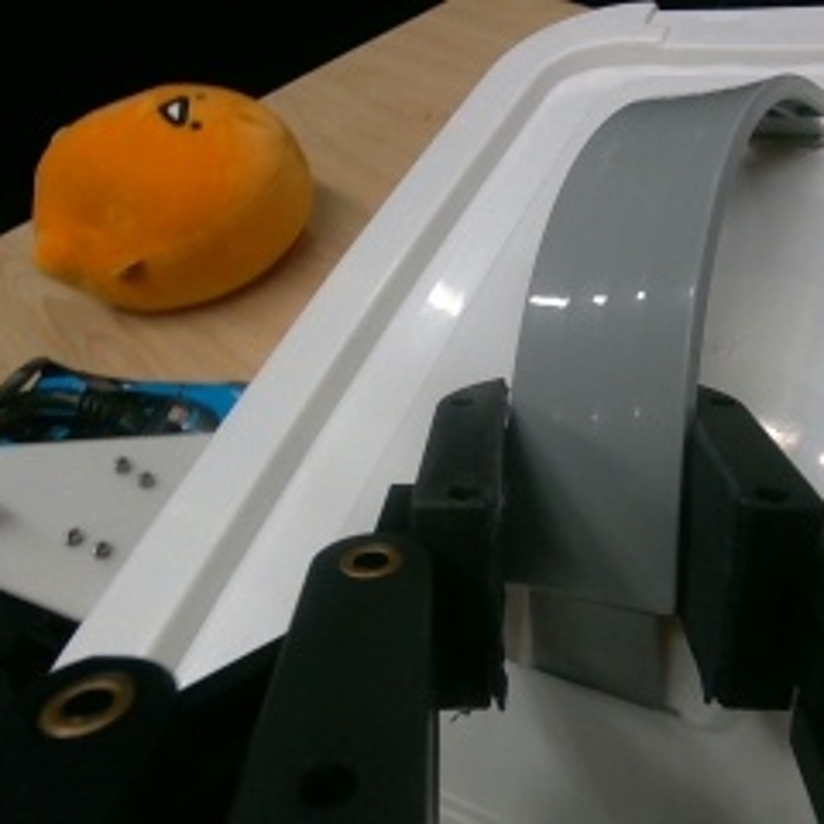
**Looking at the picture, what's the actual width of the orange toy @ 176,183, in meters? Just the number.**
0.144

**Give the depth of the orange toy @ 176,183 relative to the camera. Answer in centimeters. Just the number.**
36.6

